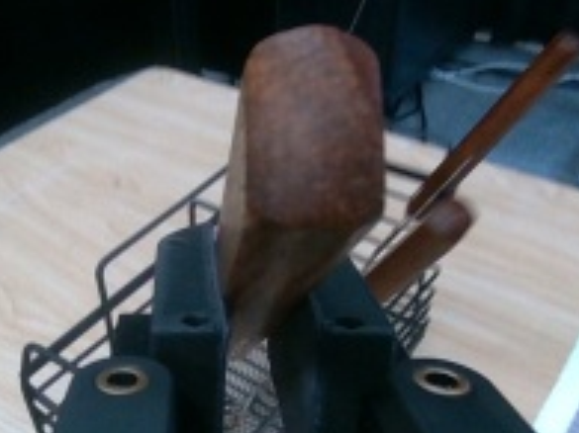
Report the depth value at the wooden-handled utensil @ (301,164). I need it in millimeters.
61 millimetres

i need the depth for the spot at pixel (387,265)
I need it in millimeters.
196 millimetres

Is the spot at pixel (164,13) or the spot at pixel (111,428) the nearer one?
The spot at pixel (111,428)

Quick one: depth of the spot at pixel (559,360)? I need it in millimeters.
404 millimetres

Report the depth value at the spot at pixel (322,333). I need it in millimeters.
77 millimetres

